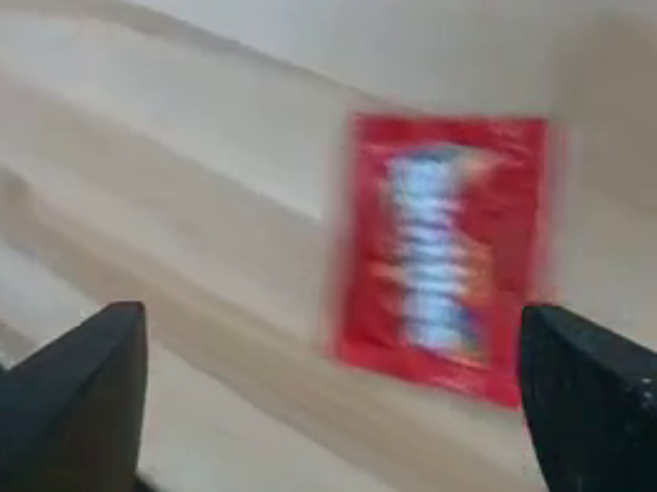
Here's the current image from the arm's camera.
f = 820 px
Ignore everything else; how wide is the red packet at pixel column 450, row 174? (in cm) ~5.9cm
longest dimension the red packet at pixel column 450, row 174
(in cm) ~8.3cm
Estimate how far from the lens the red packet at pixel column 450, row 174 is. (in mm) ~236mm
